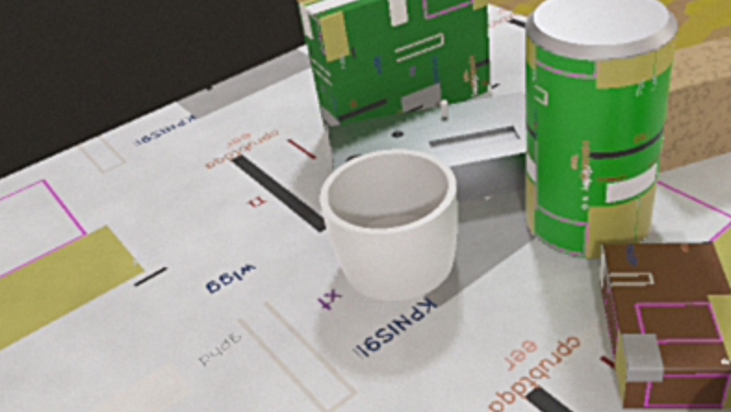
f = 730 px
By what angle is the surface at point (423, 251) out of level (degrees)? 87
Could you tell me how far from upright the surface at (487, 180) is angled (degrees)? 0
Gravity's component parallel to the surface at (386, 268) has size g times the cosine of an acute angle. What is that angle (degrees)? 4
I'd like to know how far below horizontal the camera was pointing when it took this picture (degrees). 38
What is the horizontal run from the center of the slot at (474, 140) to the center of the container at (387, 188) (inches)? 3
